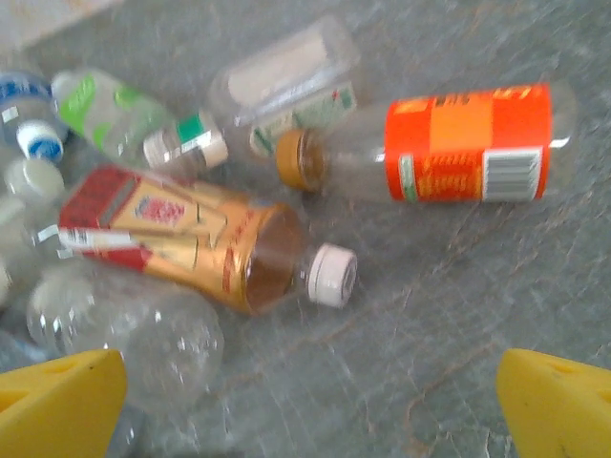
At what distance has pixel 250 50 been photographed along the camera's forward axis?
34.8cm

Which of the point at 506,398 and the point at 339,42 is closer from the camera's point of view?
the point at 506,398

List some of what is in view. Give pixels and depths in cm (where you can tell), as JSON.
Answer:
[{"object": "orange-labelled bottle", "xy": [467, 143], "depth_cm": 17.9}, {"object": "gold-labelled bottle", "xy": [186, 243], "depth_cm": 19.7}, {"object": "clear crumpled bottle", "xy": [129, 334]}]

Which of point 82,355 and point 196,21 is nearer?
point 82,355

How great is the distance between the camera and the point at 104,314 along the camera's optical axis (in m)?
0.183

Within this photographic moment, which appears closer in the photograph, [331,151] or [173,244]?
[173,244]

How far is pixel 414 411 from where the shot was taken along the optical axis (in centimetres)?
19.1

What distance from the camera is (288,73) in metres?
0.245

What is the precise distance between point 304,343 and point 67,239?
0.529 feet

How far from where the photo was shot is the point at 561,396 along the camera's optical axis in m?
0.071

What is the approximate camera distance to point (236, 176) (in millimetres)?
291

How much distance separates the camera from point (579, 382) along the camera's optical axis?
7.2 cm

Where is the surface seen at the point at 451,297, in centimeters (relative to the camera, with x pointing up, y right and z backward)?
(-4.0, 8.0, -20.9)

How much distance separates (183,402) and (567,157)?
0.238 meters

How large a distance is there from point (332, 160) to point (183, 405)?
0.169m

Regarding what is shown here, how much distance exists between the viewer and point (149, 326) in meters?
0.179

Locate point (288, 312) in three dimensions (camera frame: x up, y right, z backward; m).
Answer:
(-0.054, -0.013, -0.234)

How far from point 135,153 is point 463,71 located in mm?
243
